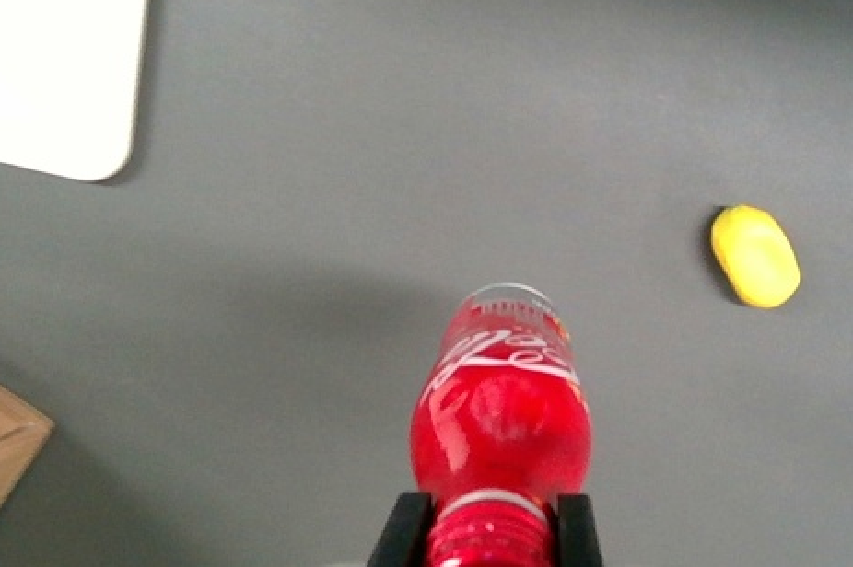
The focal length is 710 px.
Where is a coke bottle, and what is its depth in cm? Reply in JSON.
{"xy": [498, 422], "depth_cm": 17.3}
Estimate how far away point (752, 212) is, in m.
0.52
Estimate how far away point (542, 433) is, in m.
0.17
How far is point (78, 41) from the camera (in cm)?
52.9
